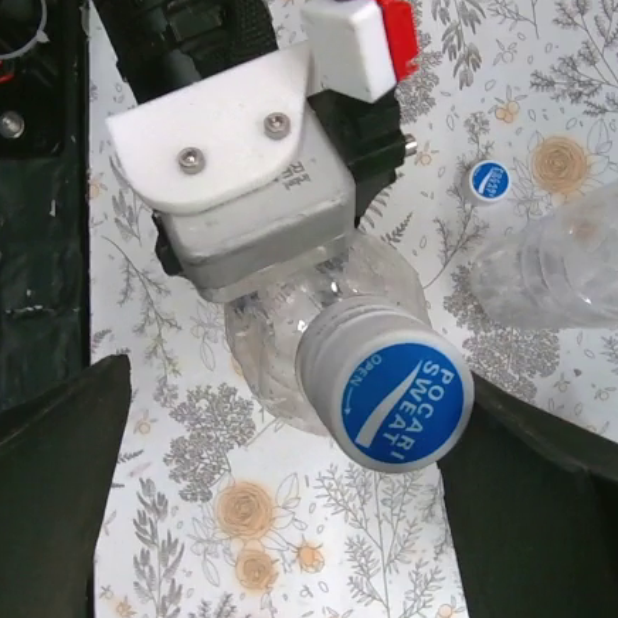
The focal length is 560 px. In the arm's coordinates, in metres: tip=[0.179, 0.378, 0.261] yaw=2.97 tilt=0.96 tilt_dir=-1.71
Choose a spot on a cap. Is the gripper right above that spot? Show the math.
Cap: pixel (386, 383)
Going straight down, the gripper lands at: (276, 368)
Gap right in the image ≈ 0.024 m
Gap up in the image ≈ -0.001 m
Image right, in the arm's axes = (cos(yaw), sin(yaw)) = (cos(2.97), sin(2.97)) = (-0.985, 0.171)
Image up, in the arm's axes = (-sin(yaw), cos(yaw)) = (-0.171, -0.985)
Move = gap right × image right + gap up × image up = 0.024 × (-0.985, 0.171) + (-0.001) × (-0.171, -0.985) = (-0.023, 0.005) m
Target = tip + move = (0.179, 0.378) + (-0.023, 0.005) = (0.156, 0.383) m
Length of the move = √((-0.023)² + 0.005²) = 0.024 m
Lined up (within 0.02 m)? 0.024 ≥ 0.02, so no
